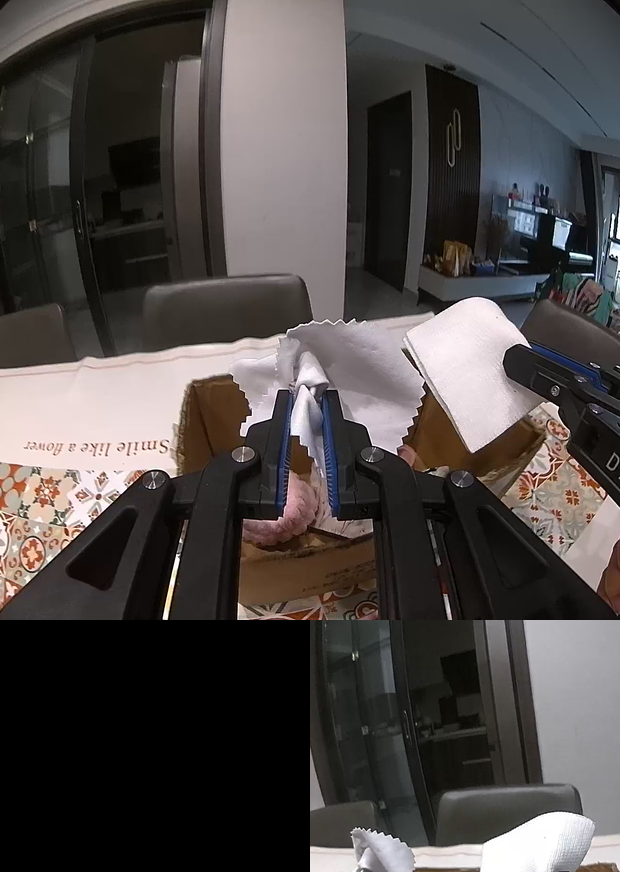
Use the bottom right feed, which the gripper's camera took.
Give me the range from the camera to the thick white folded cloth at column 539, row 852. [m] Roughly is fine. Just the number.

0.12

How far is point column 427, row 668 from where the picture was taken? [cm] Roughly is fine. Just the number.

371

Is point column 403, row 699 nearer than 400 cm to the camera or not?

yep

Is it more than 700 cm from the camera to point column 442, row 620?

nope

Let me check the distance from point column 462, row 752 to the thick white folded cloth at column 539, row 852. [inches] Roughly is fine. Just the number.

133

